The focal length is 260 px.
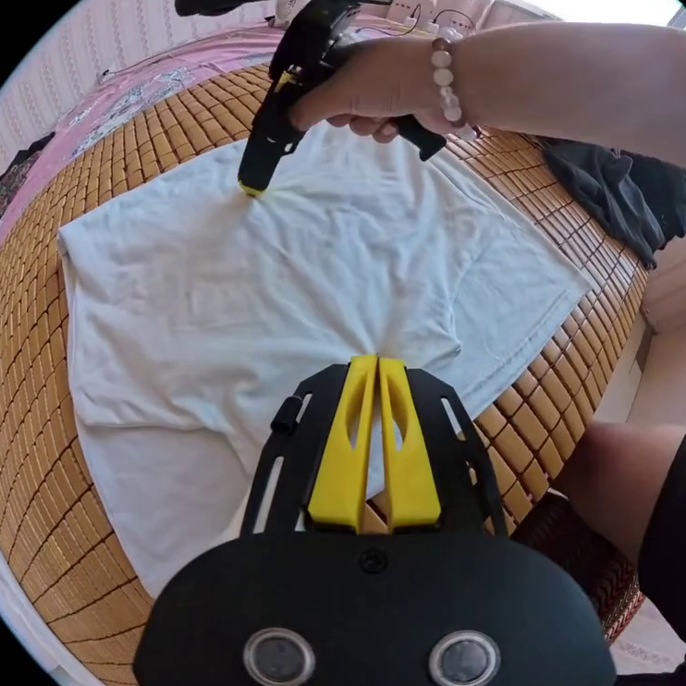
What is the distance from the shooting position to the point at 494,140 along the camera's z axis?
34.2 centimetres

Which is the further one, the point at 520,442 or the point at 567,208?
the point at 567,208

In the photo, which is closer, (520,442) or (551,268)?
(520,442)

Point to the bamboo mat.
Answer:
(19, 385)

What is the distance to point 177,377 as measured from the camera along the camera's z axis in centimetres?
19.4

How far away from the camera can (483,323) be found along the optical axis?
0.22 metres

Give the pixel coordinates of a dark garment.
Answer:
(630, 190)

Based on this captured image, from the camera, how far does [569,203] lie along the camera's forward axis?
0.31m

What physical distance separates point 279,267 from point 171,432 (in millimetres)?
167

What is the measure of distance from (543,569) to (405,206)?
0.31 metres

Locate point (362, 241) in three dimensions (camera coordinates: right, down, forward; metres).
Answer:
(0.017, -0.098, 0.243)

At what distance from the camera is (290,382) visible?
0.650ft

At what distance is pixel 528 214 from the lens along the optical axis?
0.927 feet

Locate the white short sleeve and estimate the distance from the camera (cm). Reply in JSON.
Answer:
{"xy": [306, 292], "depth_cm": 22.3}

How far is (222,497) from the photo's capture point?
6.62 inches

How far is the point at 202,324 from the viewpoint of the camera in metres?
0.21

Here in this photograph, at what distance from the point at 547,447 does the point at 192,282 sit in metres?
0.38

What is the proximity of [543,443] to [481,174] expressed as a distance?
0.36m

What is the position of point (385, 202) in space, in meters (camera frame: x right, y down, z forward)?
(0.043, -0.156, 0.262)

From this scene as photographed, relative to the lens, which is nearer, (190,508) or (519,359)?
(190,508)
